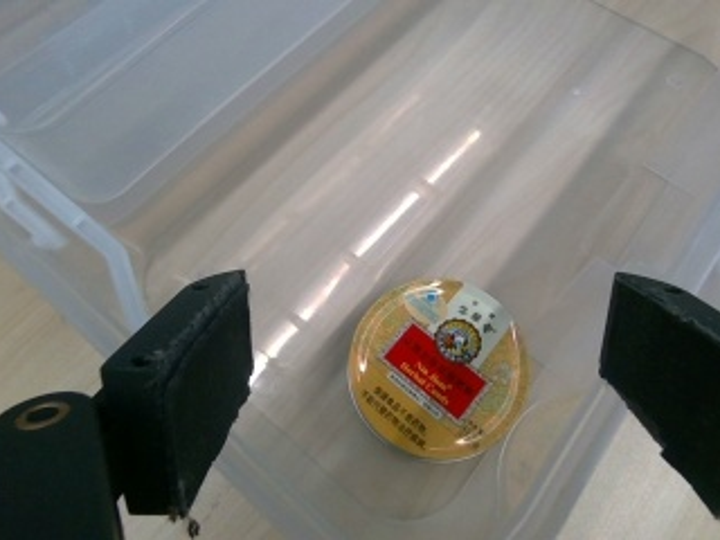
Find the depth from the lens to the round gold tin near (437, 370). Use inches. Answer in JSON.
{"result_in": 7}

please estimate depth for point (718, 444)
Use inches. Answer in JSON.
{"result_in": 3}

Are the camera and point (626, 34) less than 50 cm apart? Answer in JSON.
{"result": true}

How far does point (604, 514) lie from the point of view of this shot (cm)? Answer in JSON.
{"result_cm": 19}

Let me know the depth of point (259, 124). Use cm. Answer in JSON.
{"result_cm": 27}

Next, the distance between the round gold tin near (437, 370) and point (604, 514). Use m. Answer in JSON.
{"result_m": 0.09}

